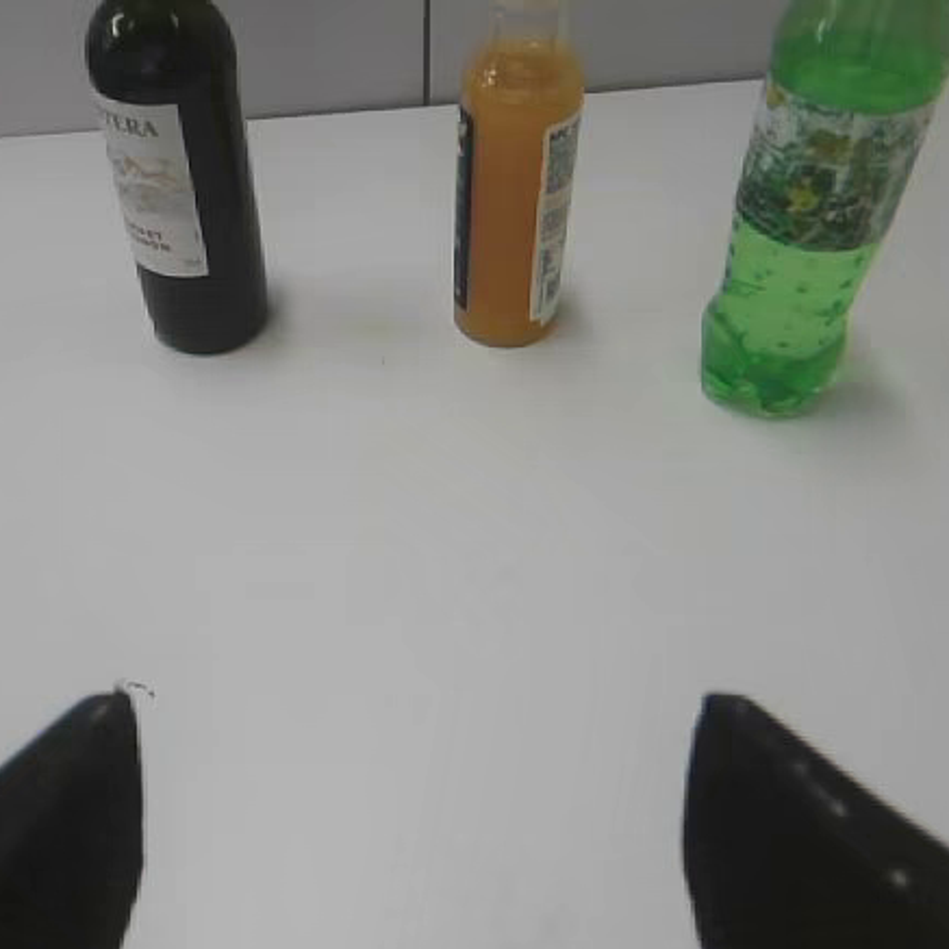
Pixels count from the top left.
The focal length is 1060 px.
**What does the arm have to do, in the gripper's frame, to bring its fingertips to the bottle at (858, 66)? Roughly is fine.**
15 cm right; 8 cm up; 27 cm forward

